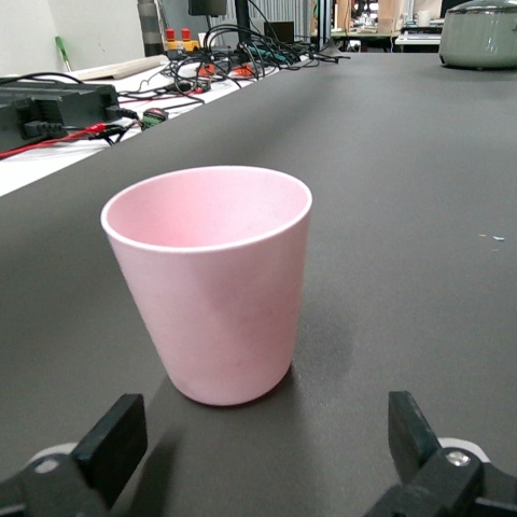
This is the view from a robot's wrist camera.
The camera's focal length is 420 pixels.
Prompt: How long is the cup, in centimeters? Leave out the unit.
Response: 9.8

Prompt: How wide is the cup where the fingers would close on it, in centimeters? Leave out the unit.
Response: 6.5

